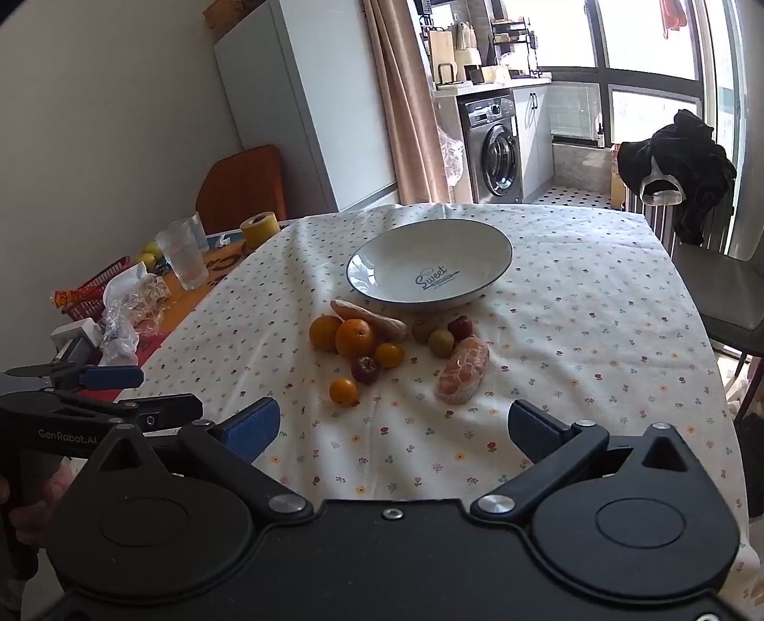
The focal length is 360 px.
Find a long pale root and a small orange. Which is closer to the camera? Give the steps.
Long pale root: at (369, 315), depth ≈ 36.2 cm
Small orange: at (344, 390), depth ≈ 31.2 cm
Comparison: 31.2 < 36.2
Answer: small orange
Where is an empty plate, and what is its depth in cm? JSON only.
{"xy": [496, 248], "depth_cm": 43.5}
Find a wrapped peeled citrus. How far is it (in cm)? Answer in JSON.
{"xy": [463, 376], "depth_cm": 29.2}
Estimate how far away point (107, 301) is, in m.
0.523
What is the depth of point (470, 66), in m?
1.837
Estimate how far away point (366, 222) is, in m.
0.671
